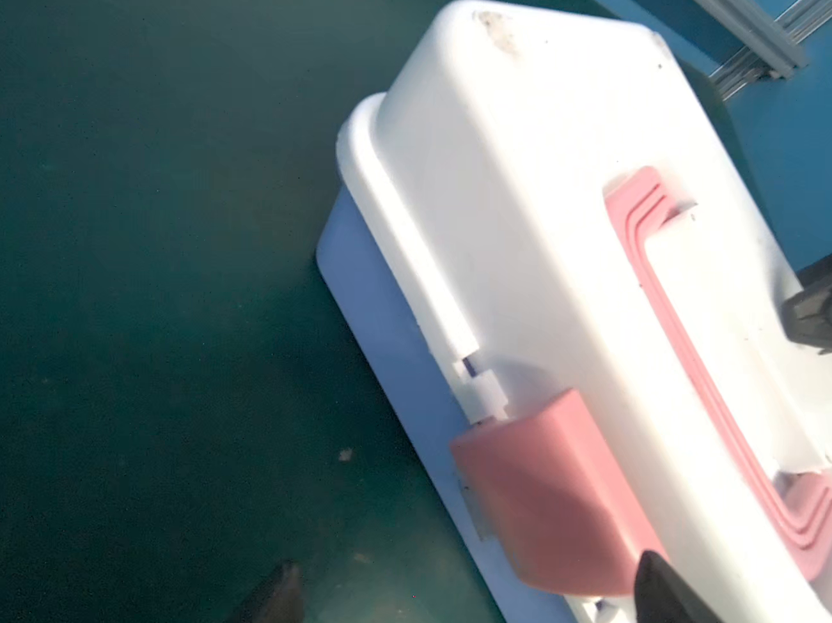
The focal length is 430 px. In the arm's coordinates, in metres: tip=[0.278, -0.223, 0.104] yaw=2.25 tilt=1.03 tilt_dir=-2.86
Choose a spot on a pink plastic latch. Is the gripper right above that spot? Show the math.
Pink plastic latch: pixel (548, 501)
Spot straight below the gripper: (334, 550)
Error right in the image ≈ 0.022 m
Error up in the image ≈ 0.012 m
Image right, in the arm's axes = (cos(yaw), sin(yaw)) = (cos(2.25), sin(2.25)) = (-0.628, 0.778)
Image up, in the arm's axes = (-sin(yaw), cos(yaw)) = (-0.778, -0.628)
Move = error right · image right + error up · image up = 0.022 · (-0.628, 0.778) + 0.012 · (-0.778, -0.628) = (-0.023, 0.010) m
Goal = tip + move = (0.278, -0.223) + (-0.023, 0.010) = (0.255, -0.213) m
Length of the move = √((-0.023)² + 0.010²) = 0.025 m
Lined up (within 0.02 m)? 0.025 ≥ 0.02, so no
